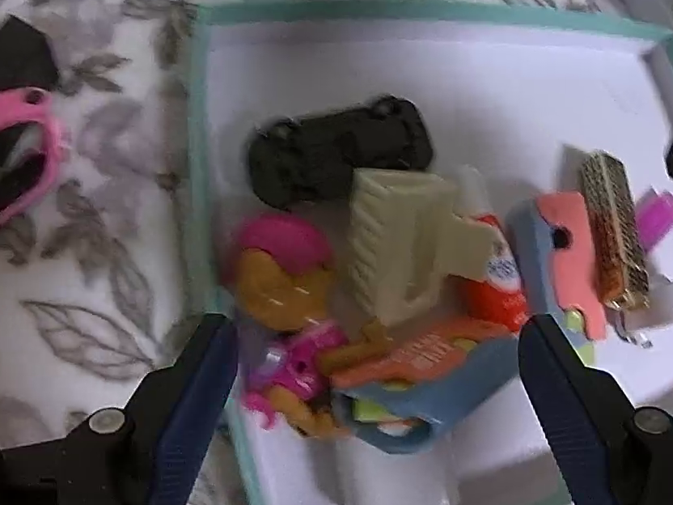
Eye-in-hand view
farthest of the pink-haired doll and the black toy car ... The black toy car.
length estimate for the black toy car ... 7.5 centimeters.
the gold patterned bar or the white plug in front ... The white plug.
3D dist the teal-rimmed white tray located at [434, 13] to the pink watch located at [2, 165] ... 21.4 centimeters.
